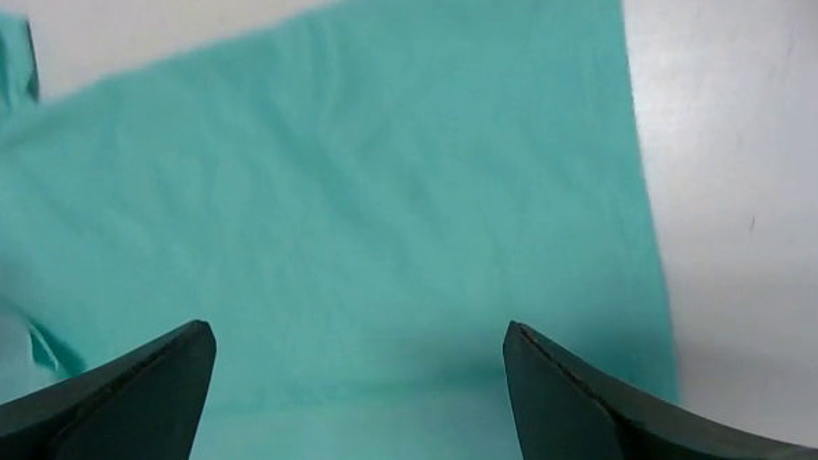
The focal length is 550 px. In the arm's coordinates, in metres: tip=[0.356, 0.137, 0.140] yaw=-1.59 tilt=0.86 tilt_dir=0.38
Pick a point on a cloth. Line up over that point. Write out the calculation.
Cloth: pixel (372, 179)
Spot straight below the gripper: (475, 282)
Error right in the picture: about -0.055 m
Error up in the picture: about 0.050 m
Picture right, in the arm's axes = (cos(yaw), sin(yaw)) = (cos(-1.59), sin(-1.59)) = (-0.019, -1.000)
Picture up, in the arm's axes = (-sin(yaw), cos(yaw)) = (1.000, -0.019)
Move = error right * picture right + error up * picture up = -0.055 * (-0.019, -1.000) + 0.050 * (1.000, -0.019) = (0.051, 0.054) m
Target = tip + move = (0.356, 0.137) + (0.051, 0.054) = (0.407, 0.191) m
Length of the move = sqrt(0.051^2 + 0.054^2) = 0.074 m
Lined up before the move (within 0.02 m)? 0.074 >= 0.02, so no
